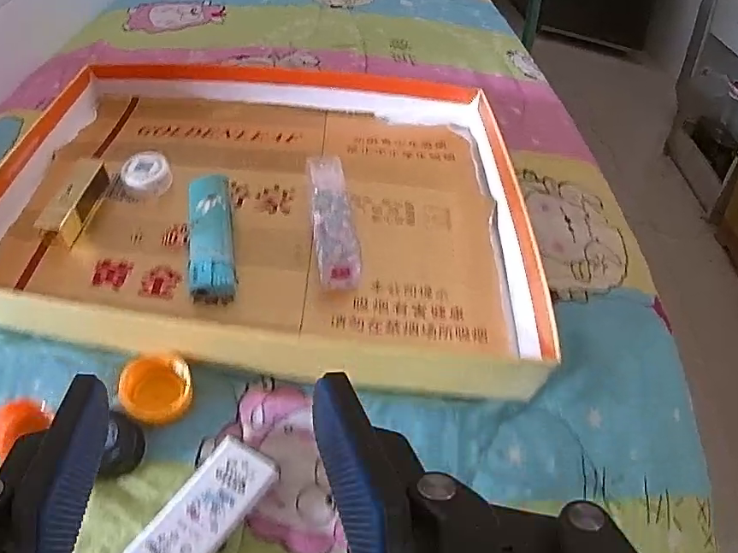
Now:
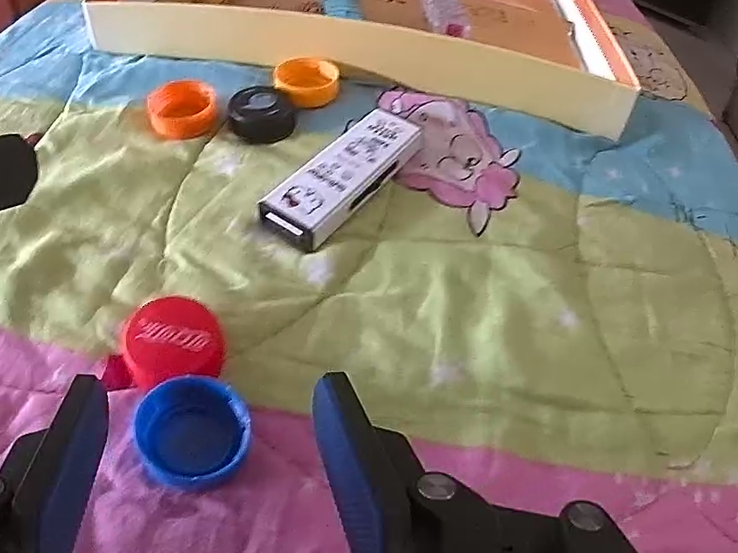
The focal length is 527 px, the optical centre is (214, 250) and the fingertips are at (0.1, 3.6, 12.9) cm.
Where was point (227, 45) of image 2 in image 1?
[73, 333]
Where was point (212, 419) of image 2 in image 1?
out of view
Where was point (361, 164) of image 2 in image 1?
[202, 534]
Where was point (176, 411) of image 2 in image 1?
out of view
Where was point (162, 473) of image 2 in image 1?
out of view
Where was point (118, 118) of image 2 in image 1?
out of view
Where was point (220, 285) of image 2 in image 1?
out of view
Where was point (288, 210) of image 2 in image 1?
out of view
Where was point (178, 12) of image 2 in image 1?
[14, 301]
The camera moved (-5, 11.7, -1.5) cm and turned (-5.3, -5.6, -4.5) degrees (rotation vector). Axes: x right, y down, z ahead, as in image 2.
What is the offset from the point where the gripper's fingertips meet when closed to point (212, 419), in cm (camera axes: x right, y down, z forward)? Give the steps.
Match in image 1: out of view, so can't triangulate
Depth by eye ≈ 13.9 cm
Right of the camera ≈ 0.0 cm
Down from the camera ≈ 4.6 cm
From the fingertips = (right, down, depth) - fingertips = (0.0, 4.6, 13.9) - (0.1, 3.6, 12.9) = (-0.1, 1.0, 1.0) cm
Would closing now pinch that exact spot? maybe
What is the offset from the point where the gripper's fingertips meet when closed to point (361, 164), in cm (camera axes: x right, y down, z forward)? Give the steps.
Match in image 1: (202, 534)
Lens distortion: too large to triangulate
Depth by eye ≈ 19.0 cm
Right of the camera ≈ 5.5 cm
Down from the camera ≈ -3.2 cm
From the fingertips = (right, down, depth) - fingertips = (5.5, -3.2, 19.0) - (0.1, 3.6, 12.9) = (5.4, -6.8, 6.1) cm
Would closing now pinch that exact spot? no
